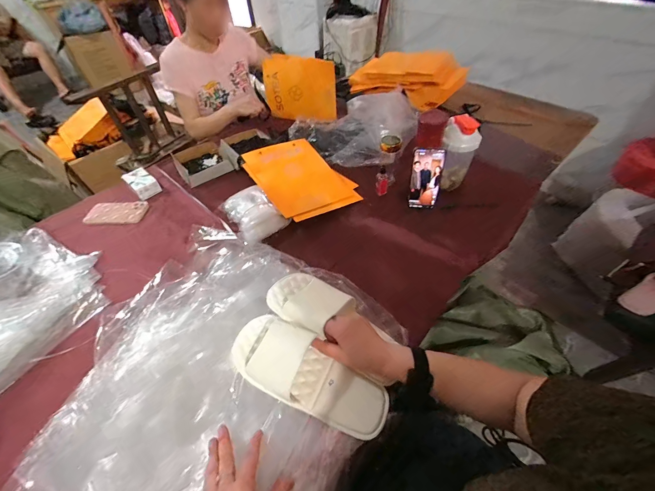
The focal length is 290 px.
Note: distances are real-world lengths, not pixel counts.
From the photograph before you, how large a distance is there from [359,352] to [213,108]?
1307 millimetres

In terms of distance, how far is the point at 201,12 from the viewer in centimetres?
105.4

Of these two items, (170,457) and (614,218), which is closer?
(170,457)

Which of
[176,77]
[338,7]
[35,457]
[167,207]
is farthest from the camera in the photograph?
[338,7]

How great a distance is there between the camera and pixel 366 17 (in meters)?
2.054

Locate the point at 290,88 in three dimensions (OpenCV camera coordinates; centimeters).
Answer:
(-14.5, -61.5, 112.5)

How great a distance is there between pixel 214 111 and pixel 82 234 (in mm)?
785

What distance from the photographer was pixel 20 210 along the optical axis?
103.3 cm

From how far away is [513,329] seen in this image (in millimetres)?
1074

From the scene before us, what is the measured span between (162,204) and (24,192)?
59.1 centimetres

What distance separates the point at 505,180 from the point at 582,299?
2.727ft

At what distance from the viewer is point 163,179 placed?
37.18 inches

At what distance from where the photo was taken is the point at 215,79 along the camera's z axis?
127.5cm

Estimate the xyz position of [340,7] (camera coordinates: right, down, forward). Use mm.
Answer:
(96, -1698, 2050)

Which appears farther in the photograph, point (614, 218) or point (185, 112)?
point (614, 218)

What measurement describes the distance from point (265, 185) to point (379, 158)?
35.7cm

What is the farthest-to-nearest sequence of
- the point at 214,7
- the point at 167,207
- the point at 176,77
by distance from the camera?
the point at 176,77 → the point at 214,7 → the point at 167,207

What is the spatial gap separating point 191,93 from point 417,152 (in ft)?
3.544

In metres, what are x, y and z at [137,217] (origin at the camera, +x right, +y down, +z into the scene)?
(-0.555, -0.083, 0.841)

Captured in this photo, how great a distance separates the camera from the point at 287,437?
17.22 inches

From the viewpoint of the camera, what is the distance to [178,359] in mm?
511

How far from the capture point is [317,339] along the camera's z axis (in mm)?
501

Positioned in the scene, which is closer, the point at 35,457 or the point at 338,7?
the point at 35,457
